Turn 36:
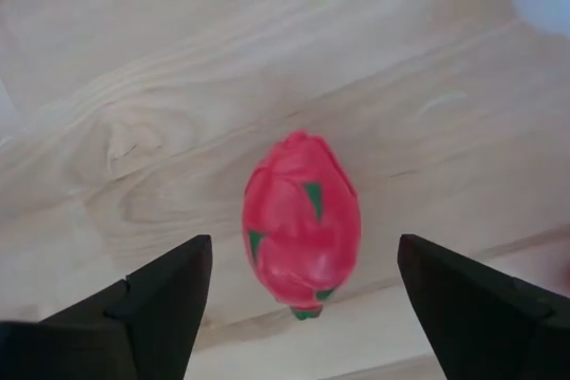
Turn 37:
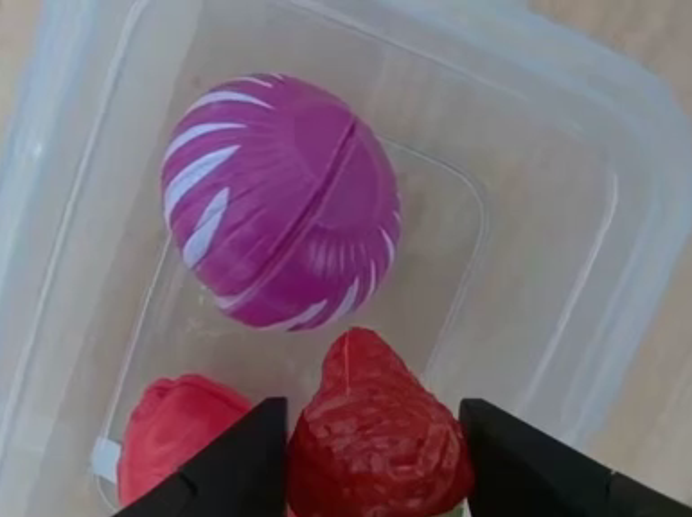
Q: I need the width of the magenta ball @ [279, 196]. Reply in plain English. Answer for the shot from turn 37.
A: Looks like 4.8 cm.
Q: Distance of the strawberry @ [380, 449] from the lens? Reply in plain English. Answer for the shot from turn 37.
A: It's roughly 8.9 cm from the lens.
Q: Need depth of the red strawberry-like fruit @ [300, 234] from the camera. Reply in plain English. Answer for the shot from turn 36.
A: Estimated at 11.9 cm.
